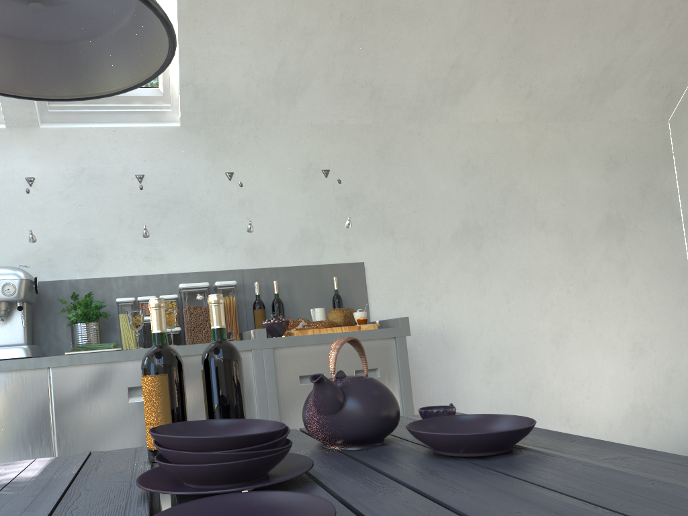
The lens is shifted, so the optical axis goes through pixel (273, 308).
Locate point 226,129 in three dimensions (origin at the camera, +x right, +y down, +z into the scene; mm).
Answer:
(-263, -1083, 3560)

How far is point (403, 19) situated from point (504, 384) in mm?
2297

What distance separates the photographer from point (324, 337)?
299 cm

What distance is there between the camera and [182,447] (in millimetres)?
896

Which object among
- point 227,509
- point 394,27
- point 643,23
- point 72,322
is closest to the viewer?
point 227,509

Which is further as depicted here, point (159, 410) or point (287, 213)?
point (287, 213)

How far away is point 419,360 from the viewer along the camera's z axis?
3.69 metres

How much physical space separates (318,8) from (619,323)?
111 inches

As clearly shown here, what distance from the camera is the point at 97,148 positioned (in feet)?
11.2

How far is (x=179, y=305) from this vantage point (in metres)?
3.41

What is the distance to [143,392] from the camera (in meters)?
1.24

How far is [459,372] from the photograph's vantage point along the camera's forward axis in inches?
147

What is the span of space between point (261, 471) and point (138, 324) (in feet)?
6.73

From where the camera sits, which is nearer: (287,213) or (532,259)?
(287,213)

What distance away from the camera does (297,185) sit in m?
3.62

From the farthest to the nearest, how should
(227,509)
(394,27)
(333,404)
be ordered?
(394,27) > (333,404) > (227,509)

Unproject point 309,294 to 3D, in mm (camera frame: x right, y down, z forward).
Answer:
(232, -82, 3568)

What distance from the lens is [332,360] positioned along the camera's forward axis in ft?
4.02

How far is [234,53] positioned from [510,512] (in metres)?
3.10

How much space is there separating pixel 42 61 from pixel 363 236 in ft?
9.09

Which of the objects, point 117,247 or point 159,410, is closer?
point 159,410

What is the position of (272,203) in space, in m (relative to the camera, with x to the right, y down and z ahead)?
(0.01, -0.64, 3.58)

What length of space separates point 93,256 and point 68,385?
89cm
